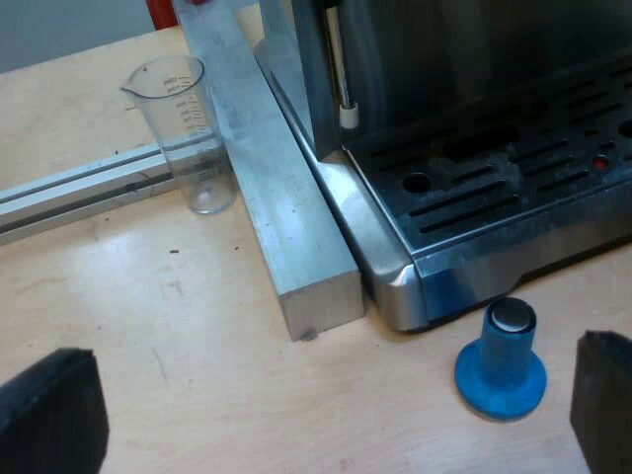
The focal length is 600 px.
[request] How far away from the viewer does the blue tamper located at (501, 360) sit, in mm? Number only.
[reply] 313
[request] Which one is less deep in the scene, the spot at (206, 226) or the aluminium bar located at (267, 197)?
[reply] aluminium bar located at (267, 197)
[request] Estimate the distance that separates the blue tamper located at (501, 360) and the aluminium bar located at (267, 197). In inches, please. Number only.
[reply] 7.4
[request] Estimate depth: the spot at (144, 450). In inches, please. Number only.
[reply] 14.0
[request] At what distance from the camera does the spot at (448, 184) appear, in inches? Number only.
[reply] 15.2
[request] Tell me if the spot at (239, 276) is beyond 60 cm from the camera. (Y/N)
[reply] N
